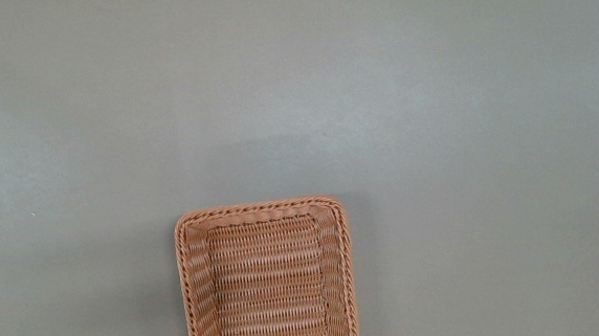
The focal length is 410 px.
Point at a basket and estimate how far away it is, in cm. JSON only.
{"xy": [265, 268], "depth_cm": 63.5}
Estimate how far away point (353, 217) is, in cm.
62.5
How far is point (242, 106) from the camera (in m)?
0.612
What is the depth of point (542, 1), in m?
0.587
